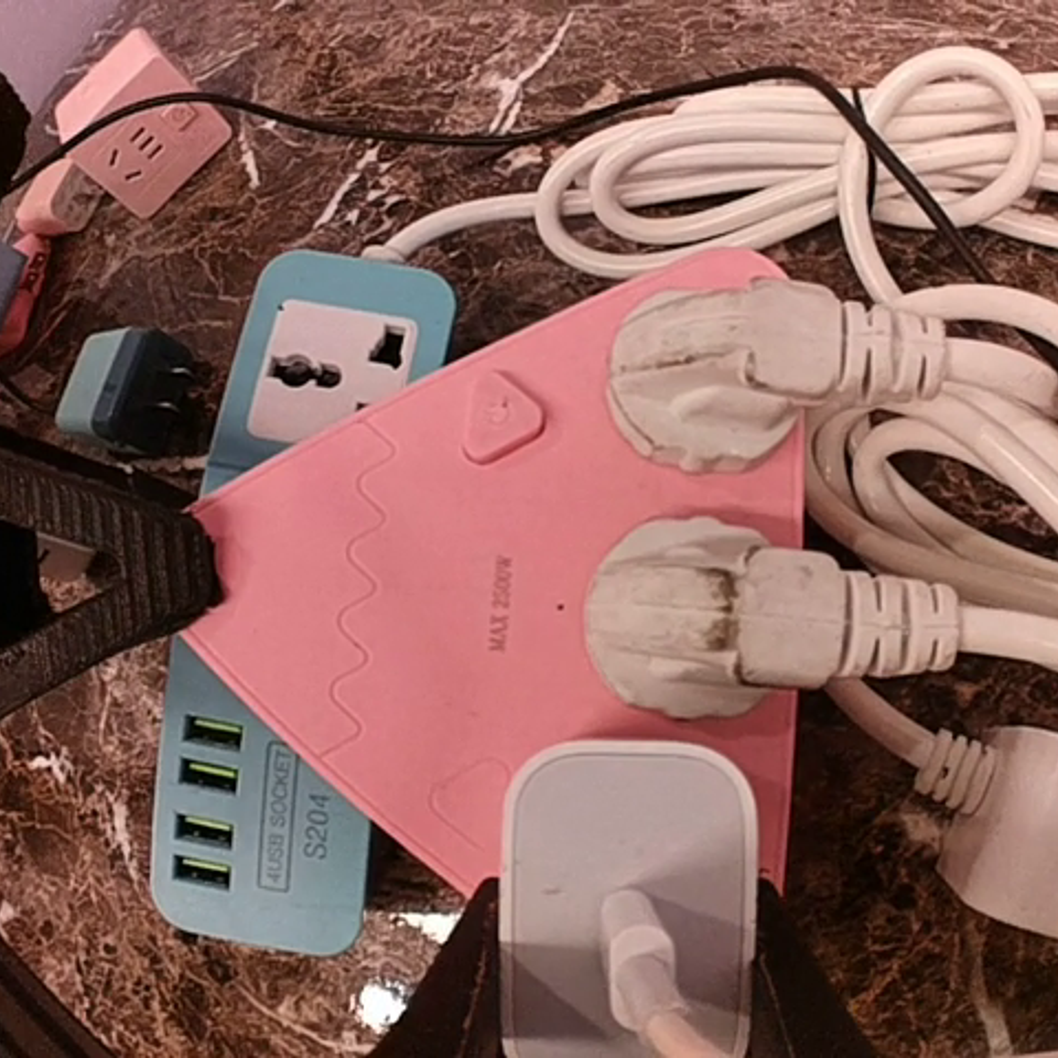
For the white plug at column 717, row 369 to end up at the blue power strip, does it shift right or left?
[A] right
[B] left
B

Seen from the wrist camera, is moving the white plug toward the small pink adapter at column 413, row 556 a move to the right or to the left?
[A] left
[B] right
A

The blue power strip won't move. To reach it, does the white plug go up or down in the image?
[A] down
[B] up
A

